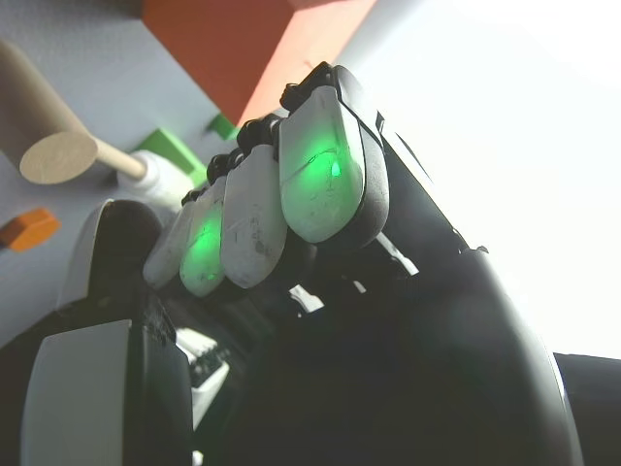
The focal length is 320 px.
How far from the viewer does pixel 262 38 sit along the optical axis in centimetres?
18.8

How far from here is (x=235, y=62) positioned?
209 millimetres

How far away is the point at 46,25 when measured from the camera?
180 mm

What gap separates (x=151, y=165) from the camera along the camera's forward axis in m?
0.298

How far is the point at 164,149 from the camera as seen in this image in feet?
1.231

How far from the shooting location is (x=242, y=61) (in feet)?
0.676

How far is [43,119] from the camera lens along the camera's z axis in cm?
15.8

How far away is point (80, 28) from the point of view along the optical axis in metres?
0.199

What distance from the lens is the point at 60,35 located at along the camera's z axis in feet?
0.629
